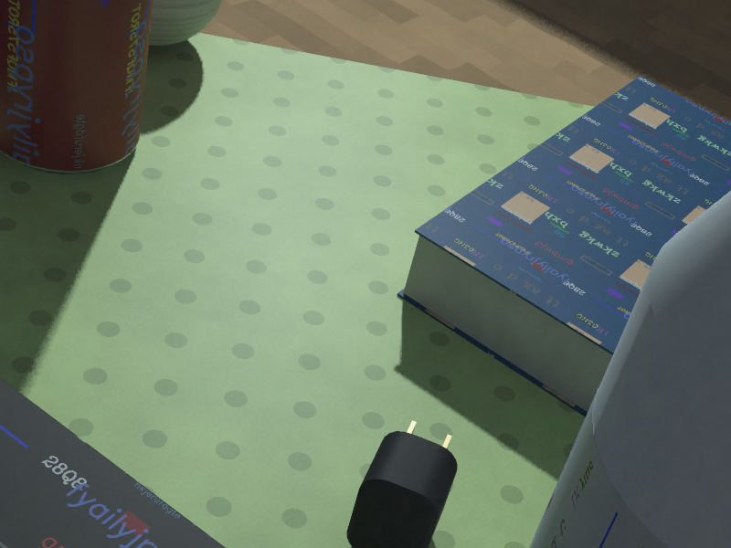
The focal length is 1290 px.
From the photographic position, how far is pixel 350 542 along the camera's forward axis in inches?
16.42

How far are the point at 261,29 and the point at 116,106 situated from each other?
15.9 centimetres

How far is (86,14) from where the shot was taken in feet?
1.619

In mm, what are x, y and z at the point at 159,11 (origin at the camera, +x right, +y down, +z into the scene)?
(-96, -122, 599)

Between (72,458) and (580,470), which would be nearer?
(580,470)

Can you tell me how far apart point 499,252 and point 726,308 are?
0.277m

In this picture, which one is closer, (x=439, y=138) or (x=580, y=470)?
(x=580, y=470)

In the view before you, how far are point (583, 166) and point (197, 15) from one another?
7.69 inches

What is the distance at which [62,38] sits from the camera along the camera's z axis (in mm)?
498

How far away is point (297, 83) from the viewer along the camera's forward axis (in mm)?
636

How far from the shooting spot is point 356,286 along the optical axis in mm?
525

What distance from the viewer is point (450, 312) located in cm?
51.4

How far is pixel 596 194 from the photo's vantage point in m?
0.548

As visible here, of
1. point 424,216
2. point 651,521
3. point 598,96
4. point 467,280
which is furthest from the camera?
point 598,96

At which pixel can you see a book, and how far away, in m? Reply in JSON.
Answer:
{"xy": [571, 237], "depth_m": 0.521}

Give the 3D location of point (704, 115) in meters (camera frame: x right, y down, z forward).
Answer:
(0.162, -0.076, 0.620)

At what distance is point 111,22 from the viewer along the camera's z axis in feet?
1.645

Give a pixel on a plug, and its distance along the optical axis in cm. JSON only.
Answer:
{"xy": [402, 492], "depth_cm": 39.6}

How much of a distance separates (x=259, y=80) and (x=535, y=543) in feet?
1.239
